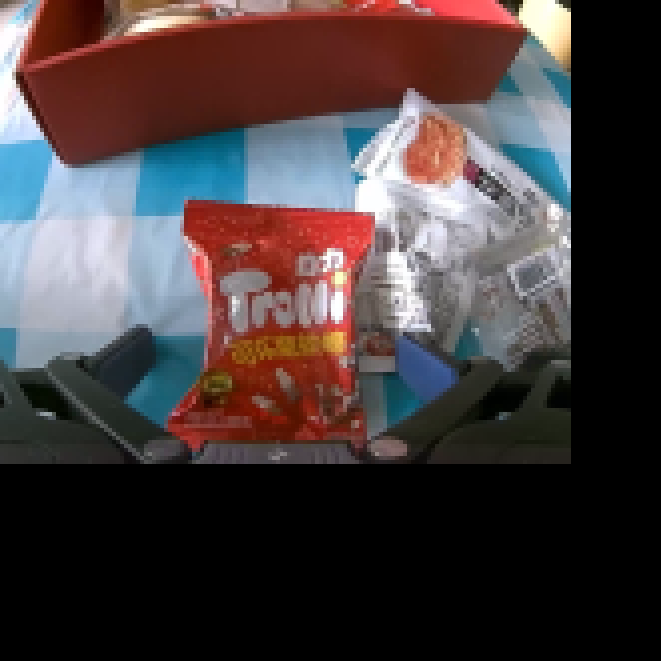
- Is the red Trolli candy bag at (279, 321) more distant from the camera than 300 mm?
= No.
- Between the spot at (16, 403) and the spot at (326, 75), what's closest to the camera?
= spot at (16, 403)
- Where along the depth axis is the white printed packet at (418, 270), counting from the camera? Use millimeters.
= 159
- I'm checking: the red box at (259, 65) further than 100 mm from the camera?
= Yes.
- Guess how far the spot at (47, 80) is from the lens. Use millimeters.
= 132
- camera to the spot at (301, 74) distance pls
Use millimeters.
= 180
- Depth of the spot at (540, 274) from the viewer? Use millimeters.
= 165
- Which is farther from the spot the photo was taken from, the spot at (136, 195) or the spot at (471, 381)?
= spot at (136, 195)
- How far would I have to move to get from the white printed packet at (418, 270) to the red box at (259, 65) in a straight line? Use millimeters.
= 118
